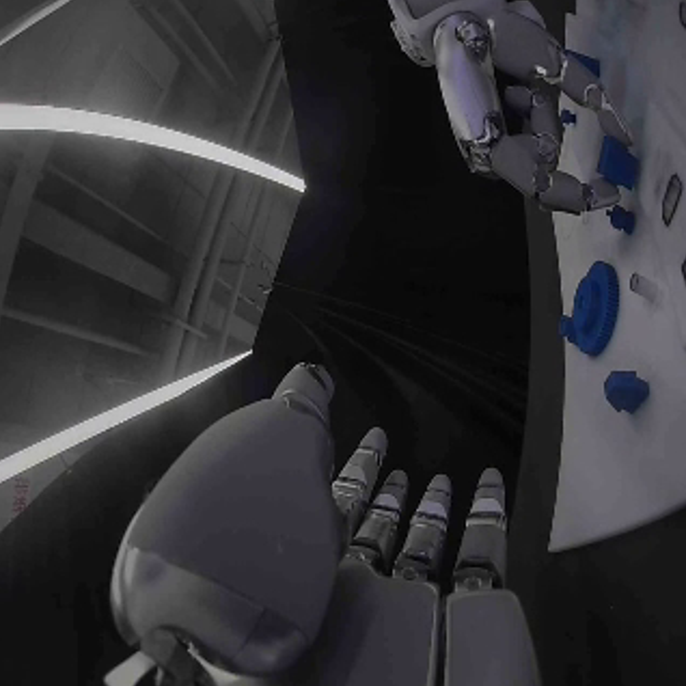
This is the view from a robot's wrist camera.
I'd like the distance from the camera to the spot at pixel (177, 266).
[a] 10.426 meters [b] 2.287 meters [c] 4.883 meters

b

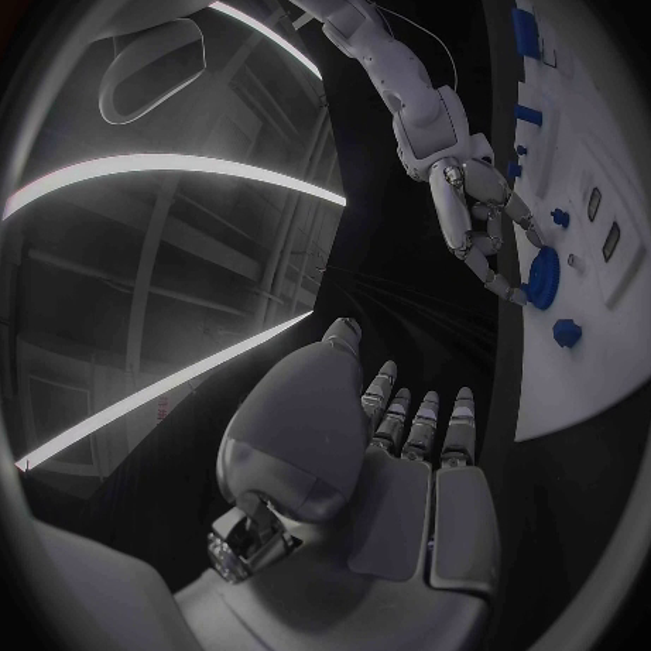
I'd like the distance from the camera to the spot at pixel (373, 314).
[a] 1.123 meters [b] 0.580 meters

a

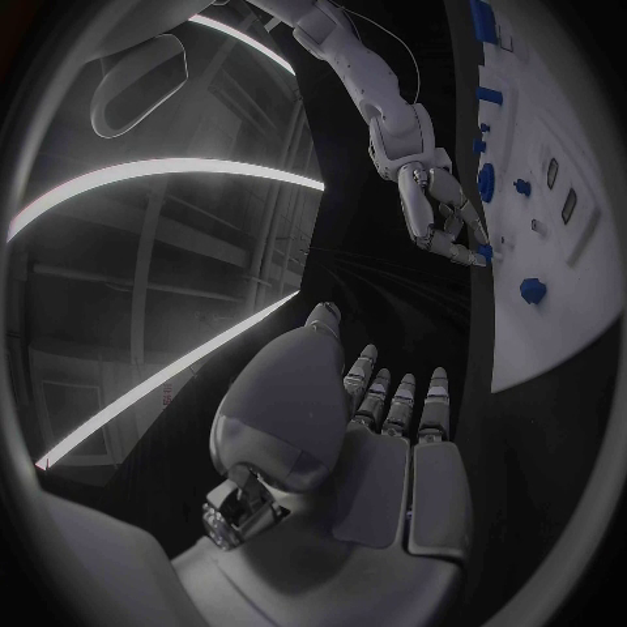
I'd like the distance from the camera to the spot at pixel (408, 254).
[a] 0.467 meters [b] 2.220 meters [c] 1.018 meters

c

